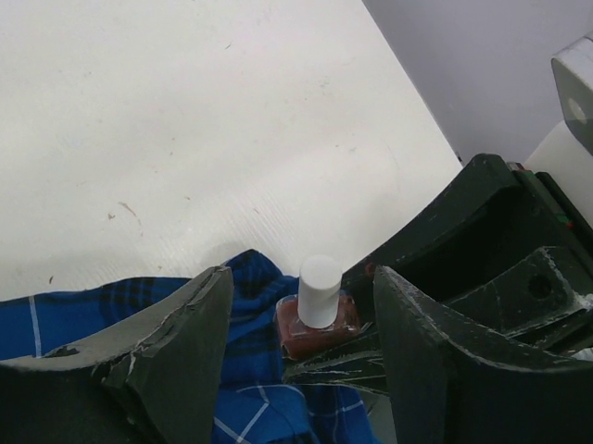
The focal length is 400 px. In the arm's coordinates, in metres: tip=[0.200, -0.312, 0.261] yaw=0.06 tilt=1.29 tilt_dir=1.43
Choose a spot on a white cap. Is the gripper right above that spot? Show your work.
White cap: pixel (321, 270)
Spot straight below the gripper: (301, 275)
Offset right in the image ≈ 0.003 m
Offset up in the image ≈ 0.000 m
Image right, in the arm's axes = (cos(yaw), sin(yaw)) = (cos(0.06), sin(0.06)) = (0.998, 0.060)
Image up, in the arm's axes = (-sin(yaw), cos(yaw)) = (-0.060, 0.998)
Move = offset right · image right + offset up · image up = 0.003 · (0.998, 0.060) + 0.000 · (-0.060, 0.998) = (0.003, 0.000) m
Target = tip + move = (0.200, -0.312) + (0.003, 0.000) = (0.203, -0.312) m
Length of the move = √(0.003² + 0.000²) = 0.003 m
Lined up (within 0.02 m)? 0.003 < 0.02, so yes
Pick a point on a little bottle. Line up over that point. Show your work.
Little bottle: pixel (316, 318)
Spot straight below the gripper: (301, 275)
Offset right in the image ≈ 0.012 m
Offset up in the image ≈ -0.015 m
Image right, in the arm's axes = (cos(yaw), sin(yaw)) = (cos(0.06), sin(0.06)) = (0.998, 0.060)
Image up, in the arm's axes = (-sin(yaw), cos(yaw)) = (-0.060, 0.998)
Move = offset right · image right + offset up · image up = 0.012 · (0.998, 0.060) + (-0.015) · (-0.060, 0.998) = (0.013, -0.014) m
Target = tip + move = (0.200, -0.312) + (0.013, -0.014) = (0.213, -0.326) m
Length of the move = √(0.013² + (-0.014)²) = 0.019 m
Lined up to begin with (within 0.02 m)? 0.019 < 0.02, so yes
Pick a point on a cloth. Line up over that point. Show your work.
Cloth: pixel (270, 412)
Spot straight below the gripper: (301, 275)
Offset right in the image ≈ 0.077 m, ignoring height (the point only appears left of the landing spot because of the viewpoint)
Offset up in the image ≈ -0.062 m
Image right, in the arm's axes = (cos(yaw), sin(yaw)) = (cos(0.06), sin(0.06)) = (0.998, 0.060)
Image up, in the arm's axes = (-sin(yaw), cos(yaw)) = (-0.060, 0.998)
Move = offset right · image right + offset up · image up = 0.077 · (0.998, 0.060) + (-0.062) · (-0.060, 0.998) = (0.081, -0.057) m
Target = tip + move = (0.200, -0.312) + (0.081, -0.057) = (0.281, -0.369) m
Length of the move = √(0.081² + (-0.057)²) = 0.099 m
Lined up to begin with (within 0.02 m)? 0.099 ≥ 0.02, so no
